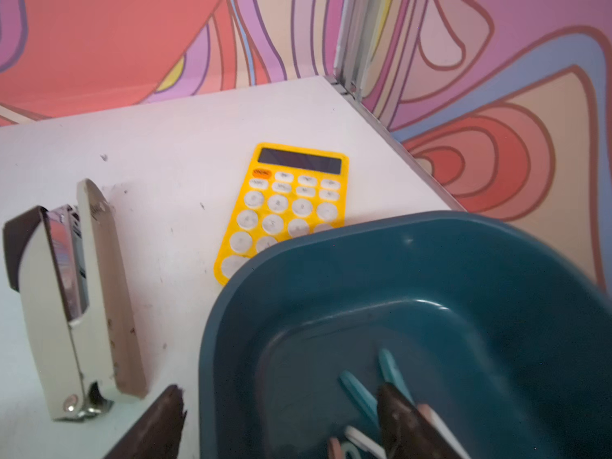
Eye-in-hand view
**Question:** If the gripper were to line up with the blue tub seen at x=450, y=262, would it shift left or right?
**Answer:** My answer: right.

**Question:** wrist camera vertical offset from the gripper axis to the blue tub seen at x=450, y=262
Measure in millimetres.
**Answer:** It's 10 millimetres up.

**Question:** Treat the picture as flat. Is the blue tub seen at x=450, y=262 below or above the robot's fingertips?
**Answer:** In the picture, the blue tub seen at x=450, y=262 is above the robot's fingertips.

